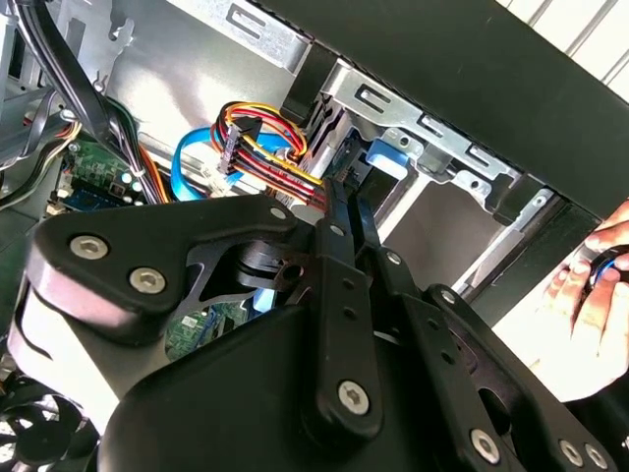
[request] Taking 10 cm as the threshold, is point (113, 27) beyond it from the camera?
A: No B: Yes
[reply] B
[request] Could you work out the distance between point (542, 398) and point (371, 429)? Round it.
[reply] 5 cm
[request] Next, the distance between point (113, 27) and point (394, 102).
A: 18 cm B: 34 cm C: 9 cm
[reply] A
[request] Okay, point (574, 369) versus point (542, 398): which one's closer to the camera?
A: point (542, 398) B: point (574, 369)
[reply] A
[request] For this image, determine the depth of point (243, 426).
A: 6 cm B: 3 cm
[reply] A
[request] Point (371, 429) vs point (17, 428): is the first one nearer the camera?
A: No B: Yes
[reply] B
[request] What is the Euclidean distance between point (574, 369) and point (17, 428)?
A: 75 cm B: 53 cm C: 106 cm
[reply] B
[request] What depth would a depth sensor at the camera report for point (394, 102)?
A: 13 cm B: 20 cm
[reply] A
